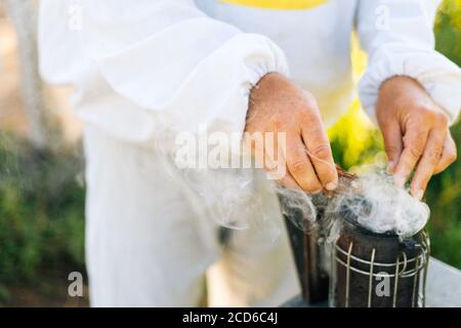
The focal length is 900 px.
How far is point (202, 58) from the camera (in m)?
1.06
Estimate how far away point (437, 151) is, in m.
1.11
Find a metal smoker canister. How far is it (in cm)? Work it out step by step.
Location: (377, 269)
Endpoints: (331, 262), (425, 274)
Size in the image = sqrt((425 - 331)^2 + (274 - 262)^2) = 95 px
Physical size ≈ 11.0 cm
Distance = focal length * physical size / size in the image = 900 * 11.0 / 95 = 104.2 cm
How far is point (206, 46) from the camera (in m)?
1.06
